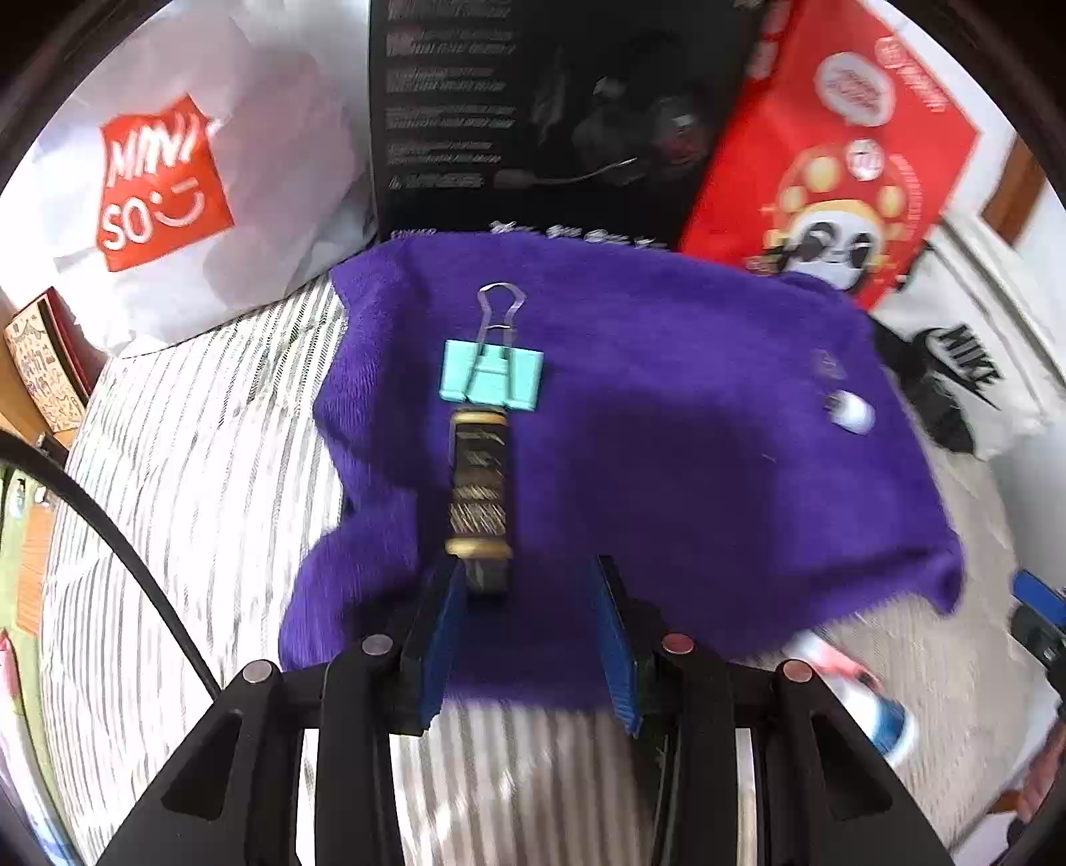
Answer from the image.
which way does the grey-and-white striped bed cover @ (198, 446) need to move to get to the dark gold-banded battery? left or right?
A) right B) left
A) right
Which way must the dark gold-banded battery move to reach the purple terry towel @ (683, 446), left or right?
A) right B) left
A) right
From the camera's view, to reach the purple terry towel @ (683, 446), which way must the teal binder clip travel horizontally?
A) right B) left
A) right
In the image, is the teal binder clip up or down from the dark gold-banded battery?
A) down B) up
B) up
Considering the gripper fingers open to 0.0093 meters, is the dark gold-banded battery too wide to fit between them?
A) Yes B) No
A) Yes
